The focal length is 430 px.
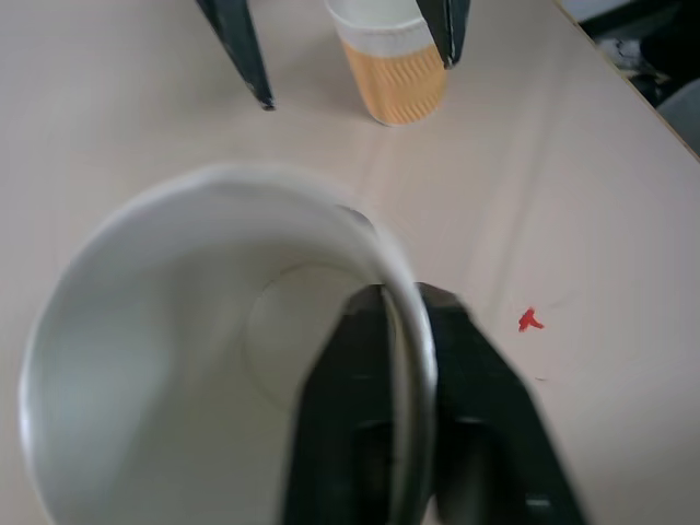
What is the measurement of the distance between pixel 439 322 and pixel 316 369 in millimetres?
21

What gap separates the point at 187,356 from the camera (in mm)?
121

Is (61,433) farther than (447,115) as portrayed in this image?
No

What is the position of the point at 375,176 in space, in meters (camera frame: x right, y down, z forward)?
(0.017, -0.057, 0.281)

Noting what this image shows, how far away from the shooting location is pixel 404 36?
0.22 meters

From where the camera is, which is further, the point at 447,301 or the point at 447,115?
the point at 447,115

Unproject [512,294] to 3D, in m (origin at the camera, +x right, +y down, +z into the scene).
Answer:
(0.090, 0.017, 0.239)

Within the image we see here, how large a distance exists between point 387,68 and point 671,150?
17.2cm

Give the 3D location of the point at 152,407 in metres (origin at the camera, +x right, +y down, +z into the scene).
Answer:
(-0.048, 0.035, 0.103)

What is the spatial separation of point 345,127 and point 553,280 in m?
0.17

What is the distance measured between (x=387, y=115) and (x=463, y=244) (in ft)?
0.33

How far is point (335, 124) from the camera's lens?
300 mm

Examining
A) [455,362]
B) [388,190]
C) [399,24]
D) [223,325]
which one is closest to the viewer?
[455,362]

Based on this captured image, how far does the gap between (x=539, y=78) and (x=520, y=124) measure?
0.04 metres

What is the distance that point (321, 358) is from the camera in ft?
0.21

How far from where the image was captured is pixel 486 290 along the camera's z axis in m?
0.24

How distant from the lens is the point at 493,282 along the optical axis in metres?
0.24

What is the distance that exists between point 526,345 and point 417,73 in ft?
0.54

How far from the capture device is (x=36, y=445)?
78 millimetres

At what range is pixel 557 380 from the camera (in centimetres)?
22.0

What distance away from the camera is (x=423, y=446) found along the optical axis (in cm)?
6.5

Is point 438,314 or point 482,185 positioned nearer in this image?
point 438,314

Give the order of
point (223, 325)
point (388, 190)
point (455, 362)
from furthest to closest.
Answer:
point (388, 190) → point (223, 325) → point (455, 362)
